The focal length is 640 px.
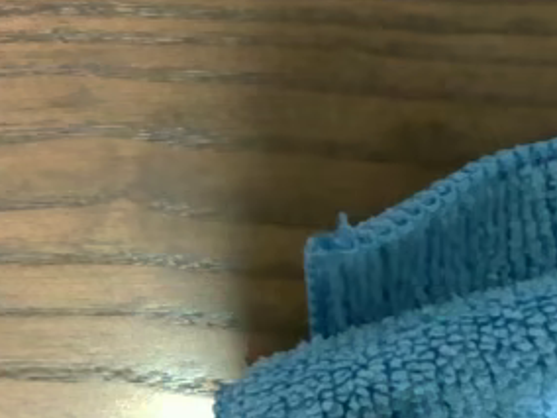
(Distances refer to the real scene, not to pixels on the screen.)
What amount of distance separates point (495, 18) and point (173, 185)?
0.064 m

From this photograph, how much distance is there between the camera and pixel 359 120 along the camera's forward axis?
0.112 metres

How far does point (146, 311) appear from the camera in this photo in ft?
0.397

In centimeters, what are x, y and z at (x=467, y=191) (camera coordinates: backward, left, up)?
(-10.4, -3.2, 0.3)

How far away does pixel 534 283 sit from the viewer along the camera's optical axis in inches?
3.83

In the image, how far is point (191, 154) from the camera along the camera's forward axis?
11.7 centimetres

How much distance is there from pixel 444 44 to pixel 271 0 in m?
0.031

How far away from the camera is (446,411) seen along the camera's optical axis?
92 mm

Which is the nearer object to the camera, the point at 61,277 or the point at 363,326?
the point at 363,326

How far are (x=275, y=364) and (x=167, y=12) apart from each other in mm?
63

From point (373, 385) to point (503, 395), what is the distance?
0.020 m

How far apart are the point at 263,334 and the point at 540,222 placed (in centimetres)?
5.3

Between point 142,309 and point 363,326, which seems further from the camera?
point 142,309

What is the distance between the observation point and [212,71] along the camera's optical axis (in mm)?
115

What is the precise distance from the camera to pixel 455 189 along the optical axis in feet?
0.342

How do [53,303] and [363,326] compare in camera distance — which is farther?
[53,303]

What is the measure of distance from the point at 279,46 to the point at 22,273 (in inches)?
2.43

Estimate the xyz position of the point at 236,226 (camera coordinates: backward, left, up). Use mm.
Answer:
(-117, 7, -3)

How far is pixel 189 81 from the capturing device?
116 millimetres

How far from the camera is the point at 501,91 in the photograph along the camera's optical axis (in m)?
0.108

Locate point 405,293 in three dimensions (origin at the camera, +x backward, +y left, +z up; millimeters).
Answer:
(-105, -21, -14)
